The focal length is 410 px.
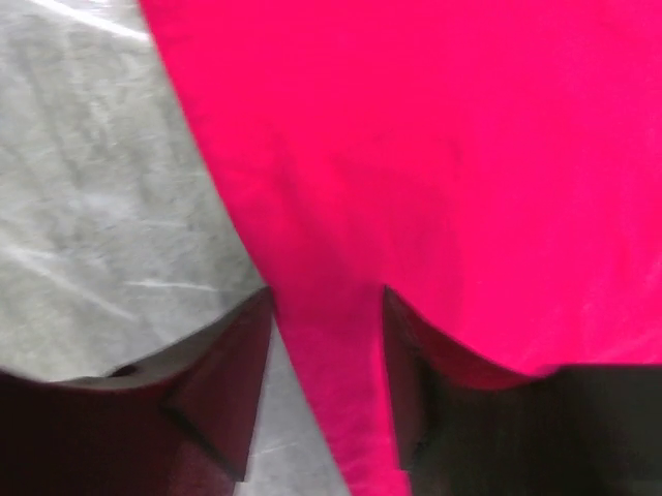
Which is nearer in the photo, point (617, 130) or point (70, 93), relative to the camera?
point (70, 93)

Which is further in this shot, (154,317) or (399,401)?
(154,317)

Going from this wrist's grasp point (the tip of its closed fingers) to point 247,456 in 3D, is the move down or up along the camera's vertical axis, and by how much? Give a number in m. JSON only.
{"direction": "down", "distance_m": 0.041}

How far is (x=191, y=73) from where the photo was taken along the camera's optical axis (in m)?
0.116

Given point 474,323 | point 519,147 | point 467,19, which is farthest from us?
point 474,323

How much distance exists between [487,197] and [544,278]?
0.050 meters

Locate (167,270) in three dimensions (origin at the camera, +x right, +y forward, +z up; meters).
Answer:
(-0.059, 0.139, -0.008)

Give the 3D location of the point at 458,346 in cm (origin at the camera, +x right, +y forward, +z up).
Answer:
(2.7, 9.2, -2.3)

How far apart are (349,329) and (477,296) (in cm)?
5.5

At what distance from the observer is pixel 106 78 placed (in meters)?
0.113

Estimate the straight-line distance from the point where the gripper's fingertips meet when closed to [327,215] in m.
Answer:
0.030

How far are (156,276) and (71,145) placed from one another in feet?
0.157

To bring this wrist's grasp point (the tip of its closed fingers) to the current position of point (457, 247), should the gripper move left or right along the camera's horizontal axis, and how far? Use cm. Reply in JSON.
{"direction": "right", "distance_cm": 5.1}

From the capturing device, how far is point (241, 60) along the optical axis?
0.382 feet

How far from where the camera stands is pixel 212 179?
5.11 inches

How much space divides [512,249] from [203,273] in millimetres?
119

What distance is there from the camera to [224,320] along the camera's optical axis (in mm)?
109

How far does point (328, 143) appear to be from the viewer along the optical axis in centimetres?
13.2

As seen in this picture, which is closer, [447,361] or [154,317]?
[447,361]

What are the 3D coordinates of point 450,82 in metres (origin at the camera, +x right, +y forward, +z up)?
(0.036, 0.132, 0.054)

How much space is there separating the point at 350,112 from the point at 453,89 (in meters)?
0.036

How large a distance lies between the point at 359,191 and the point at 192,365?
82mm

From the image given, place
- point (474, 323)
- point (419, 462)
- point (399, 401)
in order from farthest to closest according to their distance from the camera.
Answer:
point (474, 323), point (399, 401), point (419, 462)

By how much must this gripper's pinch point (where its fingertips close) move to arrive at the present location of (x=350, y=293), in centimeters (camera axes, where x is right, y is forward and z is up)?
(0.9, 0.6, 0.0)

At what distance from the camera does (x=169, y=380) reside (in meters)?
0.068

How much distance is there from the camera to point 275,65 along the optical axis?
11.9 centimetres

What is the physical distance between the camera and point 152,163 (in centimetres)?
12.4
